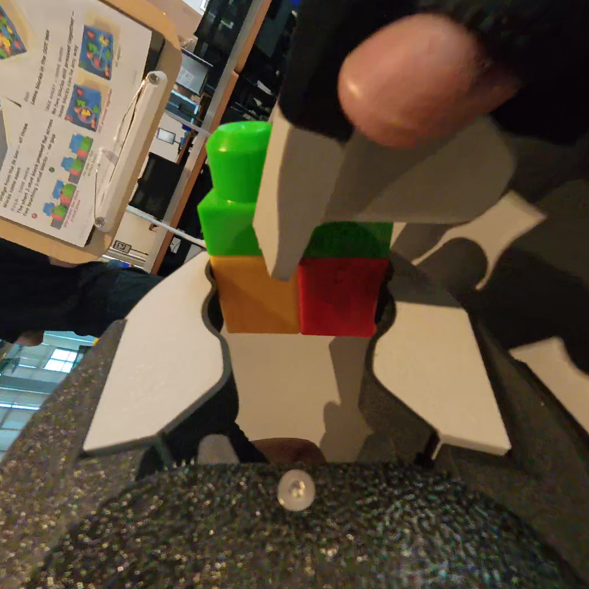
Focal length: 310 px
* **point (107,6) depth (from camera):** 34 cm.
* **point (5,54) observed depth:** 35 cm.
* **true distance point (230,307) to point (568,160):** 13 cm.
